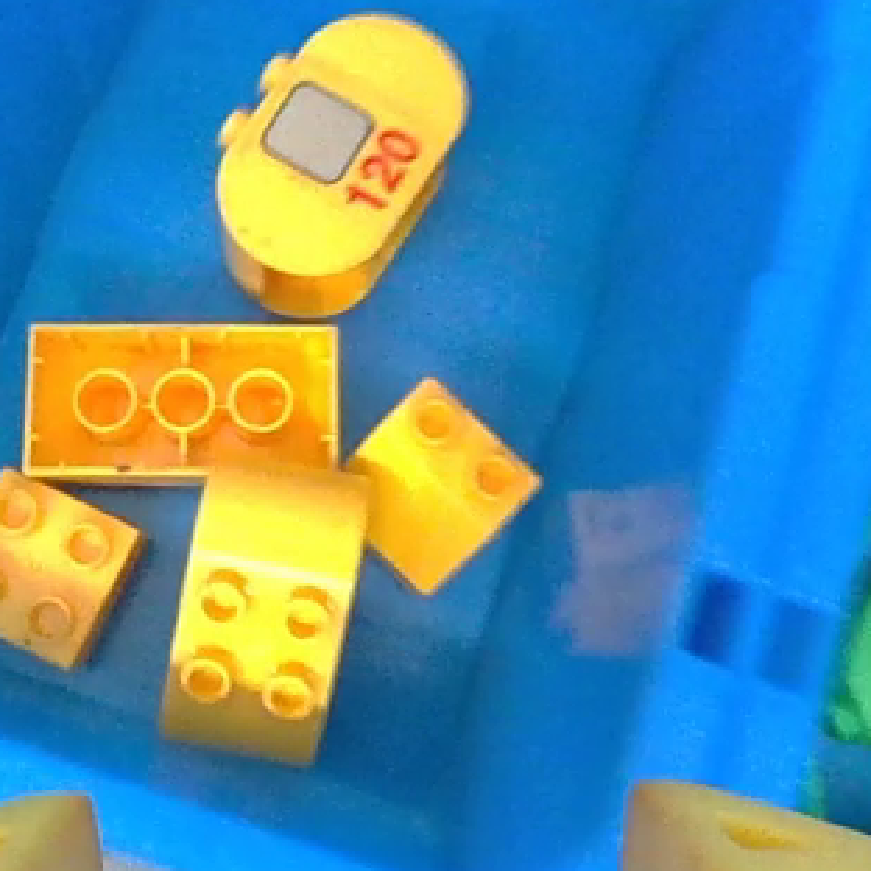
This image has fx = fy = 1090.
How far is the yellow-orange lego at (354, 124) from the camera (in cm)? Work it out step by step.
Actual span ≈ 6.7 cm
Edge pixels: (243, 284), (420, 30)
Span in the image = √((420 - 243)² + (284 - 30)²) = 310 px
Depth = focal length × actual span / span in the image = 1090 × 6.7 / 310 = 23.6 cm
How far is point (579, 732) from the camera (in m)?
0.158
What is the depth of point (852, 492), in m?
0.143
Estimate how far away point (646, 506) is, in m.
0.165
